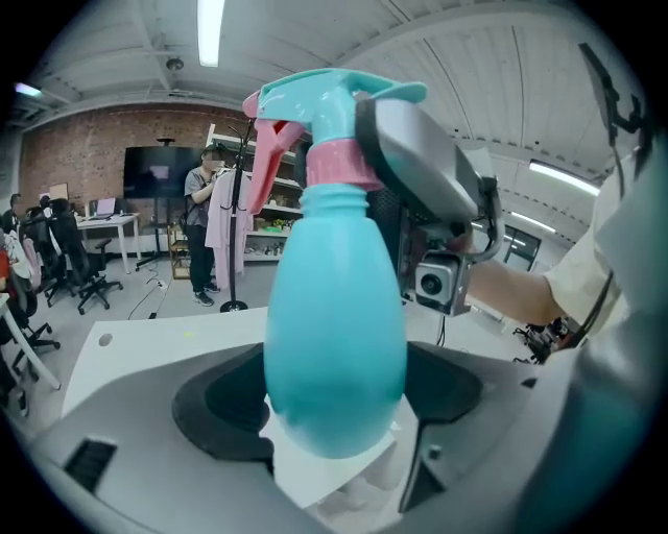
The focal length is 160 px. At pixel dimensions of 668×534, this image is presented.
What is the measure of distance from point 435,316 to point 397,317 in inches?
116.70

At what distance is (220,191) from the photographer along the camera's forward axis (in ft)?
3.266

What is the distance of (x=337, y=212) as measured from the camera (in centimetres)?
5.8

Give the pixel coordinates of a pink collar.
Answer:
[339,162]

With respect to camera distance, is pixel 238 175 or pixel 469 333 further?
pixel 469 333

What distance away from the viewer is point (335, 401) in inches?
1.93

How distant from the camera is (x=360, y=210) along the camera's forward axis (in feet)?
0.199

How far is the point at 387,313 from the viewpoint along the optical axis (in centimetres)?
5.7

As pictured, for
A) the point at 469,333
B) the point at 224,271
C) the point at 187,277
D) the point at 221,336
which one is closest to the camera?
the point at 221,336

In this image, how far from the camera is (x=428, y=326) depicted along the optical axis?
79.76 inches

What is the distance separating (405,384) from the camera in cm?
6.6

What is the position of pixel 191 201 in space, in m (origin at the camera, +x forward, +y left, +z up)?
(1.079, 1.275, 0.591)

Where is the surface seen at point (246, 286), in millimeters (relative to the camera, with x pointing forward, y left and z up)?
(2008, 1183, -267)

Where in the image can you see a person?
[205,224]

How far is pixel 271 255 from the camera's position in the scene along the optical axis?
2689 mm

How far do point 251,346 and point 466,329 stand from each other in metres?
3.264

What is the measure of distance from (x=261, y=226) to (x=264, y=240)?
10.20 inches

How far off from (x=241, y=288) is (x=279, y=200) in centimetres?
153.8

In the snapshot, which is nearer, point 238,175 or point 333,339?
point 333,339
